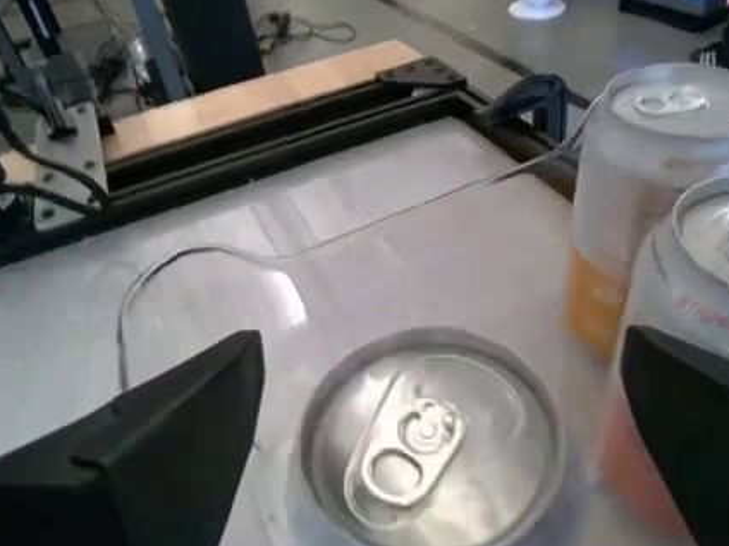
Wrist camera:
### Could you check which is nearer to the camera, the spot at pixel (x=45, y=261) or the spot at pixel (x=126, y=155)?
The spot at pixel (x=45, y=261), I think.

### Could you check which is nearer to the camera, the spot at pixel (x=220, y=376) or the spot at pixel (x=50, y=251)?
The spot at pixel (x=220, y=376), I think.

### Could you check which is nearer to the camera, the spot at pixel (x=134, y=196) or the spot at pixel (x=217, y=462)?
The spot at pixel (x=217, y=462), I think.

### What distance separates the spot at pixel (x=220, y=376) from the spot at pixel (x=50, y=251)?
Roughly 38.2cm in a straight line.

### How far is the spot at pixel (x=451, y=467) from where the picture was taken?
Estimated at 11.5cm.

### Estimate the distance that separates the spot at pixel (x=217, y=462) and the spot at pixel (x=45, y=261).
Straight line: 37.5cm.

### What's the length of the vector from the spot at pixel (x=451, y=467) to the spot at pixel (x=126, y=155)?
About 42.9cm apart.

